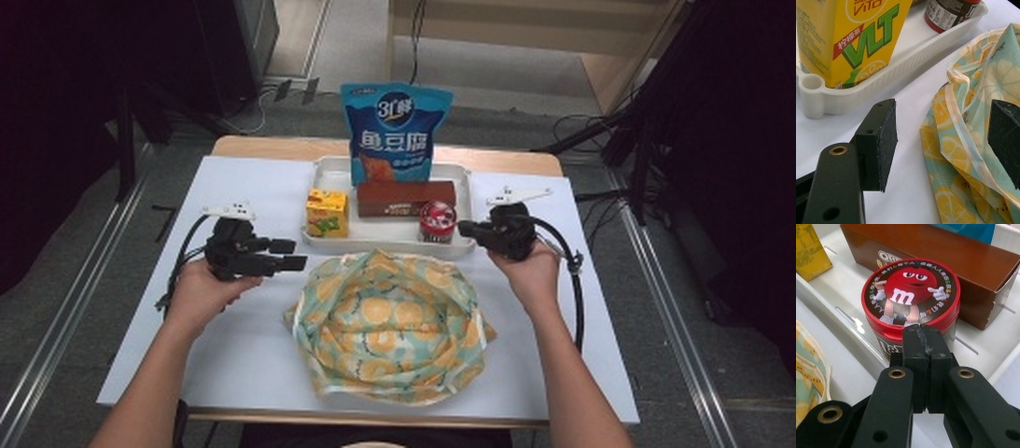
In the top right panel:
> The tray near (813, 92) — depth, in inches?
I'd estimate 5.6 in.
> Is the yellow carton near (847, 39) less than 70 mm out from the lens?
no
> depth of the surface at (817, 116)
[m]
The depth is 0.168 m.
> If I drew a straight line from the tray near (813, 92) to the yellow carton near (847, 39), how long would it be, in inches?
About 1.7 in, straight-line.
